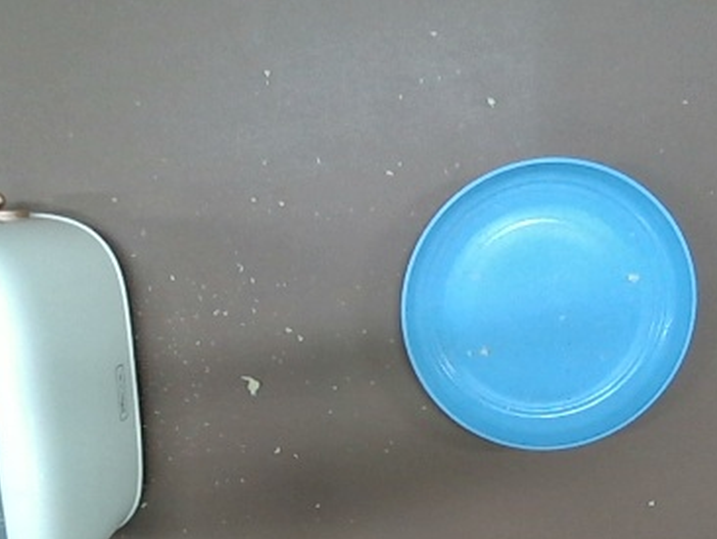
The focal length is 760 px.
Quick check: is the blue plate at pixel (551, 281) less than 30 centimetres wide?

yes

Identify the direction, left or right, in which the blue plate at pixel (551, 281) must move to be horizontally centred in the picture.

left

